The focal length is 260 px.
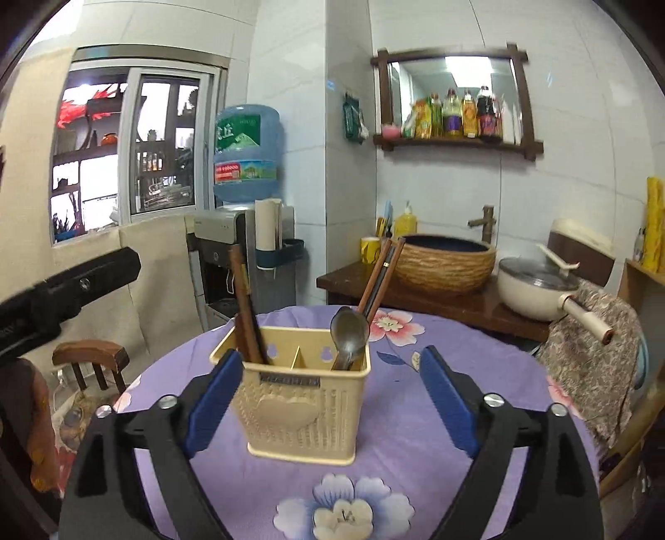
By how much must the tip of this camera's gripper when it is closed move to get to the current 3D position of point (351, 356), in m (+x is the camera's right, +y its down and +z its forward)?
(0.017, 0.033, 0.099)

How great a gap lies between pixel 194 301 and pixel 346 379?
41.37 inches

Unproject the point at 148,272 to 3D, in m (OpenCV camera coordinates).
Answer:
(-0.734, -0.033, 0.832)

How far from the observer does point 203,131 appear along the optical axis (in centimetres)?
90.5

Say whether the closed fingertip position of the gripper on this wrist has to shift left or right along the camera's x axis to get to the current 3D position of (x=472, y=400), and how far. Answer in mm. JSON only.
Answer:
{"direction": "right", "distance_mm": 48}

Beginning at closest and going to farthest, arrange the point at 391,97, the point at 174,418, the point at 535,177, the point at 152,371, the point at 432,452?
the point at 174,418 → the point at 432,452 → the point at 152,371 → the point at 535,177 → the point at 391,97

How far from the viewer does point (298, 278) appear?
107.7cm

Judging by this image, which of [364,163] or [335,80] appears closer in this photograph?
[335,80]

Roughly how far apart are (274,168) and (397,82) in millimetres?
760

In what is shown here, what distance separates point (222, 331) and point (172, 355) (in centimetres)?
13.4

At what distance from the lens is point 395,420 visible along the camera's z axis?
0.310 meters

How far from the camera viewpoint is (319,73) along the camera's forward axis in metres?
0.742

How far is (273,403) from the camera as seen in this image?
0.214m

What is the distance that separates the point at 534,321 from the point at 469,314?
0.677ft

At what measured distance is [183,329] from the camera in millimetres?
1008

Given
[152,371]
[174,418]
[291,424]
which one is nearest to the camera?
[174,418]

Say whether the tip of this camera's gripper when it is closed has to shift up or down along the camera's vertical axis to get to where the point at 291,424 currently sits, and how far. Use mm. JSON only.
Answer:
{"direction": "down", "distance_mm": 107}

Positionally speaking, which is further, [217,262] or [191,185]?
[191,185]

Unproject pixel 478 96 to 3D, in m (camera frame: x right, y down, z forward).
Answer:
(0.590, -0.745, 0.702)

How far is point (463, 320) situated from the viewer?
63.8 cm

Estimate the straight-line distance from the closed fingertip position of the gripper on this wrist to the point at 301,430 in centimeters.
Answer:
15.7

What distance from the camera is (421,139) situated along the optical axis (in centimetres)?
90.7

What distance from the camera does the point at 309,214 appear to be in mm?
956

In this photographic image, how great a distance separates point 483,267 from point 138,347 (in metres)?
1.323

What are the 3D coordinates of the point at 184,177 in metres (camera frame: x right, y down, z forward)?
(-0.676, -0.469, 0.962)

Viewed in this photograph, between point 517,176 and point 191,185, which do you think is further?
point 191,185

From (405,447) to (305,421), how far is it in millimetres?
148
